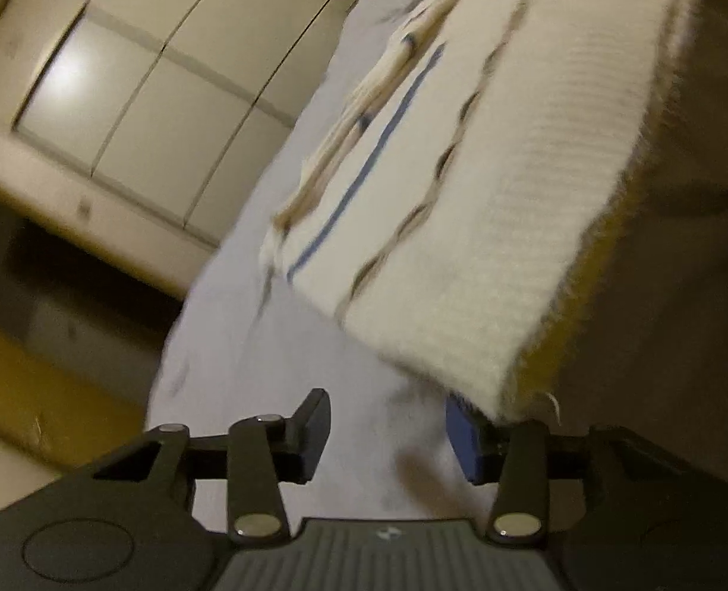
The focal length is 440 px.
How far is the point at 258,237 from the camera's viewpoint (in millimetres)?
782

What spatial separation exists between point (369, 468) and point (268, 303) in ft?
1.067

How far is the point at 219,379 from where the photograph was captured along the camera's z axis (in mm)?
517

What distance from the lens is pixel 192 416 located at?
0.579m

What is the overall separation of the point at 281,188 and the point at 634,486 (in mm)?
896

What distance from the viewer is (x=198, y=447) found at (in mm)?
92

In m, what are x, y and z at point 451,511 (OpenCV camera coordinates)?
(0.028, 0.071, 0.131)

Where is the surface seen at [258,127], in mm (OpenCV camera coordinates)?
(-625, -972, 2390)

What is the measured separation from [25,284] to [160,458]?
4080 millimetres

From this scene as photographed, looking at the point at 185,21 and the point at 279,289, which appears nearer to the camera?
the point at 279,289

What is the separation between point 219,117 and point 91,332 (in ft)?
7.563

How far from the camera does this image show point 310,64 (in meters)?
2.368

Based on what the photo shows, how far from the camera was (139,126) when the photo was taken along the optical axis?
2170mm

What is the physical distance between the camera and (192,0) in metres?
2.033

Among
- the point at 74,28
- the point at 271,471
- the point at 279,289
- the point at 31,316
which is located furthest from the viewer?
the point at 31,316

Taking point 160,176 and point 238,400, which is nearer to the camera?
point 238,400

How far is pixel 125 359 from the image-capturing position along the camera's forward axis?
3488 mm

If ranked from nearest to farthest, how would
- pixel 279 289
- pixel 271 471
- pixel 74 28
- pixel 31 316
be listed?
pixel 271 471, pixel 279 289, pixel 74 28, pixel 31 316

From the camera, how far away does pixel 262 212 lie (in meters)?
0.907

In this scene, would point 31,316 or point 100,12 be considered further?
point 31,316

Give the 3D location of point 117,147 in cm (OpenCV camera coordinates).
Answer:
(-143.1, -84.1, 215.5)

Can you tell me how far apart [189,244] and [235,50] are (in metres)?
1.171

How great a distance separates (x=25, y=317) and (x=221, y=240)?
225.6 centimetres
